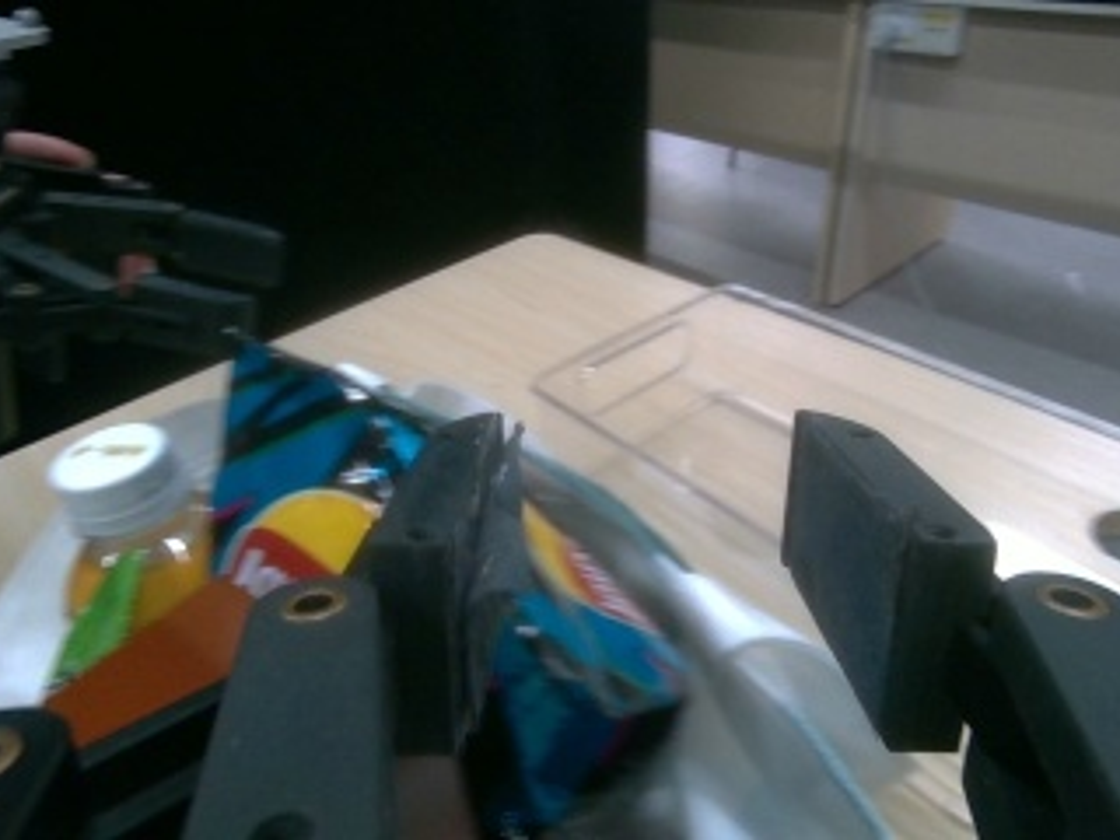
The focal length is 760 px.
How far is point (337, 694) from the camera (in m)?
0.054
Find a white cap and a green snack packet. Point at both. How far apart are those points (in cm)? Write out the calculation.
White cap: pixel (120, 477), depth ≈ 19.7 cm
Green snack packet: pixel (103, 621), depth ≈ 20.1 cm
Offset across the image ≈ 3.9 cm
Depth offset = 20.1 − 19.7 = 0.4 cm
Straight-line distance = √(offset across the image² + depth offset²) = √(3.9² + 0.4²) = 3.9 cm
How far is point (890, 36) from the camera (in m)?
1.418
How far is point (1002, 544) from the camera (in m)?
0.378
